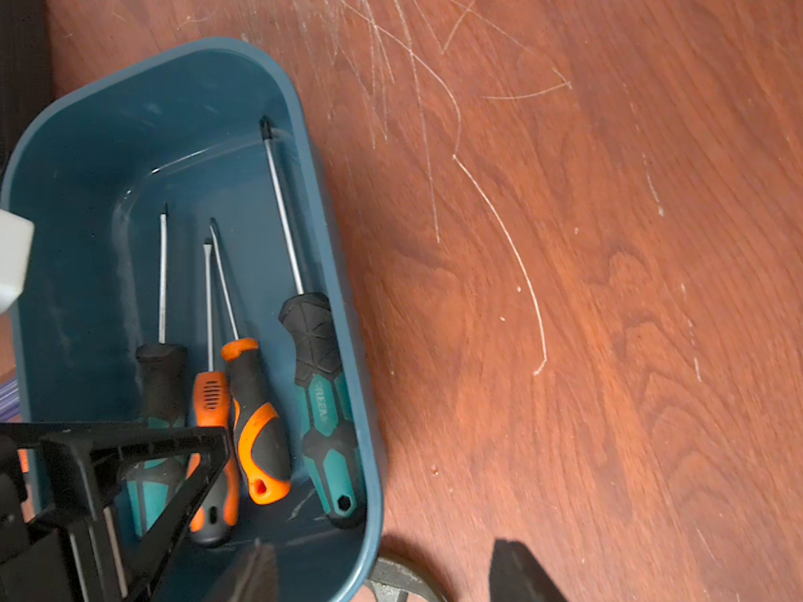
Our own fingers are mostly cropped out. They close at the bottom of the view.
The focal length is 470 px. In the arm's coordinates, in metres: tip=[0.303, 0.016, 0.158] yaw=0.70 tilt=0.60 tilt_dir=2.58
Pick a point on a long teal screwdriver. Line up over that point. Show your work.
Long teal screwdriver: pixel (308, 320)
Where the gripper would land: (454, 449)
Gap right in the picture ≈ -0.070 m
Gap up in the picture ≈ 0.059 m
Picture right, in the arm's axes = (cos(yaw), sin(yaw)) = (cos(0.70), sin(0.70)) = (0.765, 0.644)
Picture up, in the arm's axes = (-sin(yaw), cos(yaw)) = (-0.644, 0.765)
Move = gap right × picture right + gap up × picture up = -0.070 × (0.765, 0.644) + 0.059 × (-0.644, 0.765) = (-0.092, 0.000) m
Target = tip + move = (0.303, 0.016) + (-0.092, 0.000) = (0.211, 0.016) m
Distance to move = √((-0.092)² + 0.000²) = 0.092 m
Lined up before moving (within 0.02 m)? 0.092 ≥ 0.02, so no
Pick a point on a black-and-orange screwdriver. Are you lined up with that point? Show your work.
Black-and-orange screwdriver: pixel (257, 422)
Where the gripper would land: (454, 449)
Gap right in the picture ≈ -0.098 m
Gap up in the picture ≈ 0.012 m
Picture right, in the arm's axes = (cos(yaw), sin(yaw)) = (cos(0.70), sin(0.70)) = (0.765, 0.644)
Picture up, in the arm's axes = (-sin(yaw), cos(yaw)) = (-0.644, 0.765)
Move = gap right × picture right + gap up × picture up = -0.098 × (0.765, 0.644) + 0.012 × (-0.644, 0.765) = (-0.083, -0.054) m
Target = tip + move = (0.303, 0.016) + (-0.083, -0.054) = (0.220, -0.038) m
Distance to move = √((-0.083)² + (-0.054)²) = 0.099 m
Lined up (within 0.02 m)? 0.099 ≥ 0.02, so no
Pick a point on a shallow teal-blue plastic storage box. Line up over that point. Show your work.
Shallow teal-blue plastic storage box: pixel (145, 142)
Where the gripper would land: (454, 449)
Gap right in the picture ≈ -0.172 m
Gap up in the picture ≈ 0.156 m
Picture right, in the arm's axes = (cos(yaw), sin(yaw)) = (cos(0.70), sin(0.70)) = (0.765, 0.644)
Picture up, in the arm's axes = (-sin(yaw), cos(yaw)) = (-0.644, 0.765)
Move = gap right × picture right + gap up × picture up = -0.172 × (0.765, 0.644) + 0.156 × (-0.644, 0.765) = (-0.232, 0.009) m
Target = tip + move = (0.303, 0.016) + (-0.232, 0.009) = (0.071, 0.025) m
Distance to move = √((-0.232)² + 0.009²) = 0.232 m
Lined up before moving (within 0.02 m)? 0.232 ≥ 0.02, so no
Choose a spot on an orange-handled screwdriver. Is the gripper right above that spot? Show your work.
Orange-handled screwdriver: pixel (220, 512)
Where the gripper would land: (454, 449)
Gap right in the picture ≈ -0.119 m
Gap up in the picture ≈ -0.032 m
Picture right, in the arm's axes = (cos(yaw), sin(yaw)) = (cos(0.70), sin(0.70)) = (0.765, 0.644)
Picture up, in the arm's axes = (-sin(yaw), cos(yaw)) = (-0.644, 0.765)
Move = gap right × picture right + gap up × picture up = -0.119 × (0.765, 0.644) + (-0.032) × (-0.644, 0.765) = (-0.070, -0.101) m
Target = tip + move = (0.303, 0.016) + (-0.070, -0.101) = (0.233, -0.085) m
Distance to move = √((-0.070)² + (-0.101)²) = 0.123 m
Lined up (within 0.02 m)? 0.123 ≥ 0.02, so no
